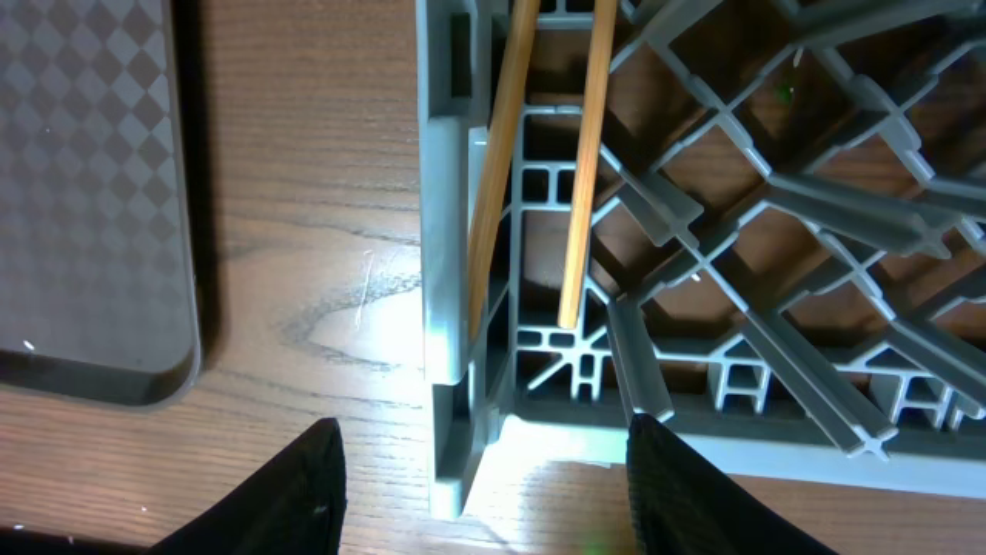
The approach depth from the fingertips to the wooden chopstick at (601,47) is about 11.5 centimeters.
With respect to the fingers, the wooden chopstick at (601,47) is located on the right.
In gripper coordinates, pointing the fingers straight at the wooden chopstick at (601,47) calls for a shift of 3.8 centimeters right and 7.1 centimeters up.
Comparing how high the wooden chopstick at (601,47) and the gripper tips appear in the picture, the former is higher.
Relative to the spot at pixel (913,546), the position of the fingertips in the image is higher.
